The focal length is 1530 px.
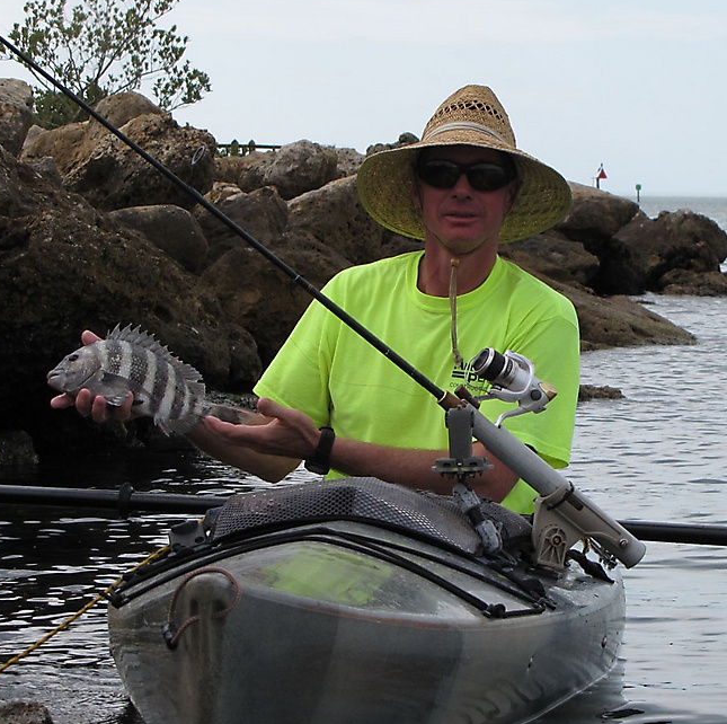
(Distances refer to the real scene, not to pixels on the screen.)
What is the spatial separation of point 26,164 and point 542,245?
764 inches

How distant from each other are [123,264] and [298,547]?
690cm

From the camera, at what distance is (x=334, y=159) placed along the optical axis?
26295mm

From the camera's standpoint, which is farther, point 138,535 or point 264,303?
point 264,303

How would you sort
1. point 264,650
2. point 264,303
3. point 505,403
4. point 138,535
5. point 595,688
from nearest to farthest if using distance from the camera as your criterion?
1. point 264,650
2. point 505,403
3. point 595,688
4. point 138,535
5. point 264,303

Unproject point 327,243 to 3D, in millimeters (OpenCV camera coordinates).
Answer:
(-472, -1557, 20042)

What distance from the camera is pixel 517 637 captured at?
4.56 meters

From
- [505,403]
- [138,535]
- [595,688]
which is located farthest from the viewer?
[138,535]

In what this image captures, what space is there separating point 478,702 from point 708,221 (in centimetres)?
3577

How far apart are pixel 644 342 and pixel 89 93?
25.9 meters

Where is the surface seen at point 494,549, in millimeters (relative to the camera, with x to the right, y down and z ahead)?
(408, 586, 4791)

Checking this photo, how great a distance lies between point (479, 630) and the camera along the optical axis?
431cm

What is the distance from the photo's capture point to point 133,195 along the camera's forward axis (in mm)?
17667

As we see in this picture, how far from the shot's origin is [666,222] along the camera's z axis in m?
39.1

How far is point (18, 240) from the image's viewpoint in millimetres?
10607

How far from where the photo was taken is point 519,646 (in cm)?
460

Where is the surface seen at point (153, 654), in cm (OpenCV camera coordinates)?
(-58, 81, 422)

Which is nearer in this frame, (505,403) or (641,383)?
(505,403)

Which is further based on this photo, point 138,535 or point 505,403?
point 138,535

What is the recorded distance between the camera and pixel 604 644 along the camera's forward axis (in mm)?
5664

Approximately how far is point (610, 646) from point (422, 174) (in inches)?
75.8

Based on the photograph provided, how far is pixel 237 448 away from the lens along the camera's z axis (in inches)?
206

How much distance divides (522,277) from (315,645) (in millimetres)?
1929
